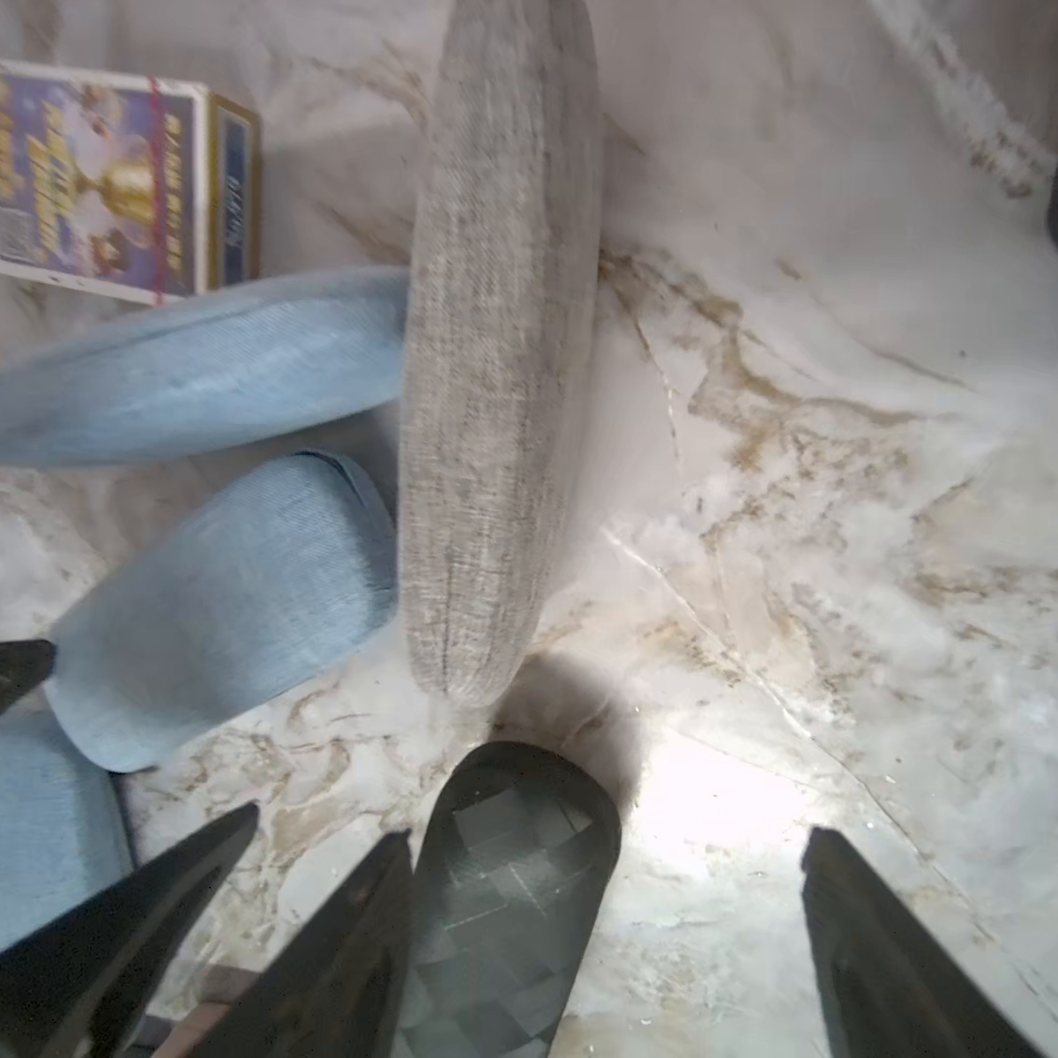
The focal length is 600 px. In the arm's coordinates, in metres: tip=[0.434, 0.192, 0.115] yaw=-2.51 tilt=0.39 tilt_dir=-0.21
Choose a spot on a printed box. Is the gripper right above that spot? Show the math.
Printed box: pixel (122, 160)
Going straight down, the gripper lands at: (698, 644)
Offset right in the image ≈ -0.175 m
Offset up in the image ≈ 0.135 m
Image right, in the arm's axes = (cos(yaw), sin(yaw)) = (cos(-2.51), sin(-2.51)) = (-0.807, -0.590)
Image up, in the arm's axes = (-sin(yaw), cos(yaw)) = (0.590, -0.807)
Move = offset right × image right + offset up × image up = -0.175 × (-0.807, -0.590) + 0.135 × (0.590, -0.807) = (0.221, -0.006) m
Target = tip + move = (0.434, 0.192) + (0.221, -0.006) = (0.655, 0.186) m
Distance to move = √(0.221² + (-0.006)²) = 0.221 m
Lined up (within 0.02 m)? 0.221 ≥ 0.02, so no
